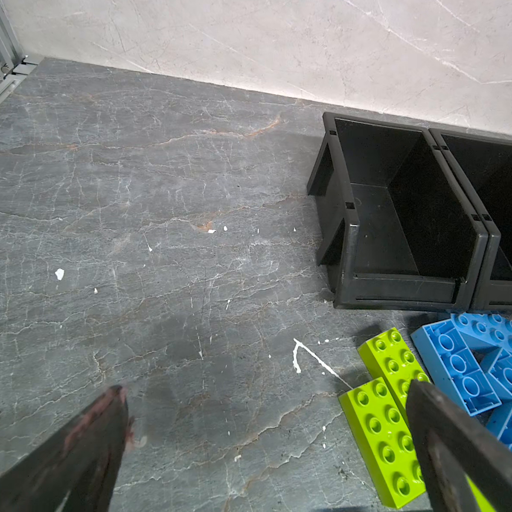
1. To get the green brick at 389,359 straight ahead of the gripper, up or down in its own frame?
Down.
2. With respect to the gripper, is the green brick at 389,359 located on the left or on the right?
Right.
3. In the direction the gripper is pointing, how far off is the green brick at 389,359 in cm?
10.0 centimeters.
